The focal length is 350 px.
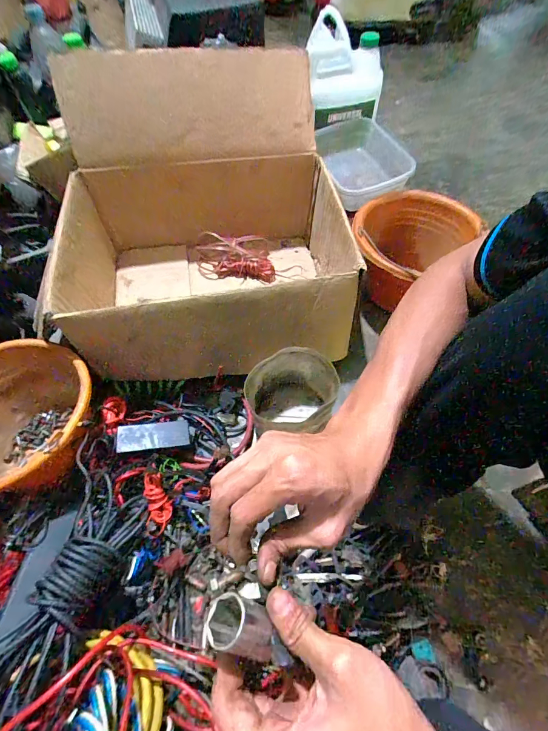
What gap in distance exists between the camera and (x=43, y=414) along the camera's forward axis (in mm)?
669

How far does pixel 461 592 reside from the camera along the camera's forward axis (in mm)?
519

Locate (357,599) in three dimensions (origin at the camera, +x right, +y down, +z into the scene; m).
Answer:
(0.114, 0.321, 0.485)

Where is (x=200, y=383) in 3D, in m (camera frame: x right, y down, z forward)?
(-0.136, 0.034, 0.653)

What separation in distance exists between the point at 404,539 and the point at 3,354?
73.3 centimetres

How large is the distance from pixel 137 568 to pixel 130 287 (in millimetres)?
575

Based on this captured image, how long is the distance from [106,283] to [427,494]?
742mm

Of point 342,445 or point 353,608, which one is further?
point 353,608

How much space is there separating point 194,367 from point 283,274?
325 millimetres

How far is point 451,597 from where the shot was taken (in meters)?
0.516

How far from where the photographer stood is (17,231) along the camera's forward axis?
0.774 metres

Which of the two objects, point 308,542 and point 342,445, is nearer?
point 308,542

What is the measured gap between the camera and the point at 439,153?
3.423 feet

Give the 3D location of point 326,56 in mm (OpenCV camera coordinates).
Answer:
(108, -638, 729)

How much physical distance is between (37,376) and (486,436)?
2.540 feet

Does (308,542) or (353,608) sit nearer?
(308,542)

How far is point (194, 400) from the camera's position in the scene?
0.660m

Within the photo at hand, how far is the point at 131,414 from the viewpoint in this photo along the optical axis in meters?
0.633

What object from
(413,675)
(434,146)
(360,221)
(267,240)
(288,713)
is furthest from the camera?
(434,146)

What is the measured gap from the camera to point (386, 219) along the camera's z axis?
0.744m

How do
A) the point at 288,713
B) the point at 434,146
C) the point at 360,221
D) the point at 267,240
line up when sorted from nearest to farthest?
1. the point at 288,713
2. the point at 360,221
3. the point at 267,240
4. the point at 434,146

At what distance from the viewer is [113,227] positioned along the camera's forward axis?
0.820 m

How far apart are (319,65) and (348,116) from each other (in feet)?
0.374
